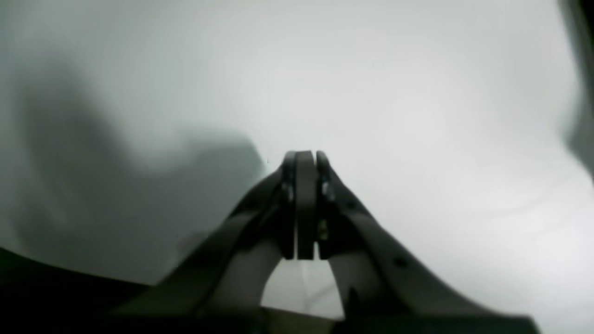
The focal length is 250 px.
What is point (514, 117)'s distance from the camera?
14.2 cm

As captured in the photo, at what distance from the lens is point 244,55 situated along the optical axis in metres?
0.17

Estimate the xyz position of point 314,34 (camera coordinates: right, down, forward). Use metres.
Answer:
(0.008, -0.087, 0.162)

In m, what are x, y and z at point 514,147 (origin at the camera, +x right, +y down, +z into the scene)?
(0.121, -0.013, 0.142)

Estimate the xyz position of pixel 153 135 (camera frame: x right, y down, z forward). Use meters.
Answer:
(-0.107, -0.025, 0.181)

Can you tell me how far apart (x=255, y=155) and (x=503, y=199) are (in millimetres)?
150

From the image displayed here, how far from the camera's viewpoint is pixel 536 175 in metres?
0.14

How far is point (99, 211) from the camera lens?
18.9cm

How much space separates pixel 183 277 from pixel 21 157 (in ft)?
0.83

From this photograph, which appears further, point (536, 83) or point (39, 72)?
point (39, 72)

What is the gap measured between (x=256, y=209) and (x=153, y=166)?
0.14 meters

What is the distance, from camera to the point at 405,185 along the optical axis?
15.1 cm

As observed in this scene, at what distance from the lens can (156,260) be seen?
0.589 ft

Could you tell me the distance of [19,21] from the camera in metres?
0.20

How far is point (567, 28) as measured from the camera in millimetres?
138

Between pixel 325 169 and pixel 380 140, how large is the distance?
0.224 ft

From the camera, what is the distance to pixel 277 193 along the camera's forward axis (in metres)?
0.09

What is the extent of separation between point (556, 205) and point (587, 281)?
4.6 centimetres

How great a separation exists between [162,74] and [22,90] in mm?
133
